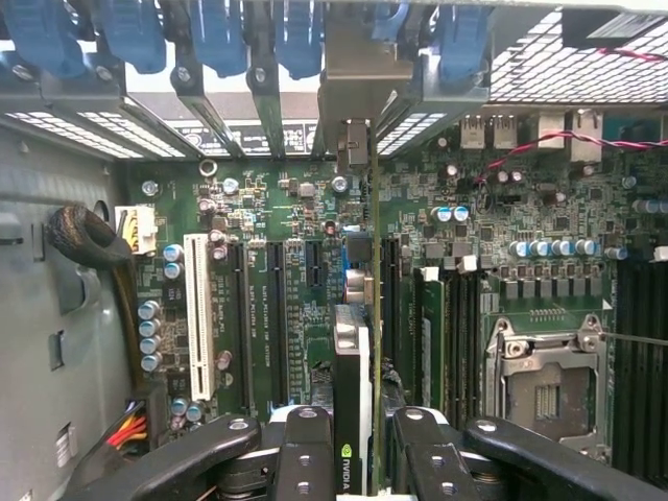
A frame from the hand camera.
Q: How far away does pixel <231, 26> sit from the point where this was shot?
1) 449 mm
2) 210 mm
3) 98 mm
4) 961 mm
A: 3)
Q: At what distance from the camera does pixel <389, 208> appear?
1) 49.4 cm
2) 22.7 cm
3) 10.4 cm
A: 2)
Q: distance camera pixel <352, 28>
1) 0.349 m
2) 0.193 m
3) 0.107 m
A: 3)
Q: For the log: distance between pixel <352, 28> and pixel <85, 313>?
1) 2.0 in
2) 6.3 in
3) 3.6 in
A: 2)
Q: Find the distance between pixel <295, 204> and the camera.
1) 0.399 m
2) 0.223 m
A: 2)
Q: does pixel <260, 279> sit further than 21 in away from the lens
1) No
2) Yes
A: 1)
